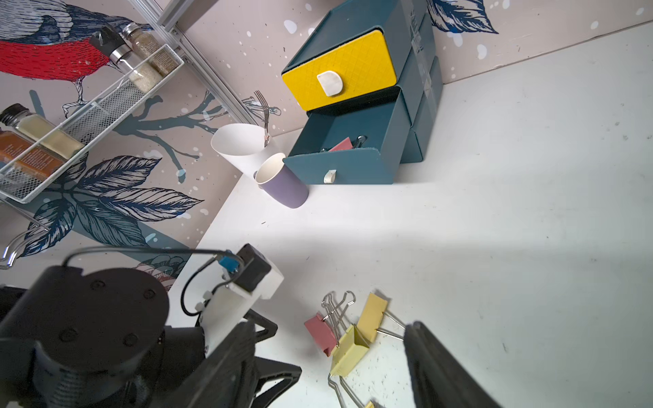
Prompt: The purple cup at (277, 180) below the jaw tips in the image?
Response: no

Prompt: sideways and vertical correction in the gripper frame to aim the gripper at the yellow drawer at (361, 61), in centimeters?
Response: right by 4.3 centimeters and up by 10.8 centimeters

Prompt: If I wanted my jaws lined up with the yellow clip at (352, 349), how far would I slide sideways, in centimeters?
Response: right by 2.8 centimeters

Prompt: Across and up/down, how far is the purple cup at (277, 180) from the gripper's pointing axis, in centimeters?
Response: left by 10.3 centimeters and down by 8.3 centimeters

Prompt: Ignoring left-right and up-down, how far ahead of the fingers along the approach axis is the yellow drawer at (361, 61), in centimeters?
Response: 29.5 centimeters

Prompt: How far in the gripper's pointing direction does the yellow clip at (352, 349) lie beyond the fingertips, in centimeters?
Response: 10.7 centimeters

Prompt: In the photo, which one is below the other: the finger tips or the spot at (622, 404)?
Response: the spot at (622, 404)

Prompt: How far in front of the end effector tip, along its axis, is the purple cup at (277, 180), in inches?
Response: 14.5 inches

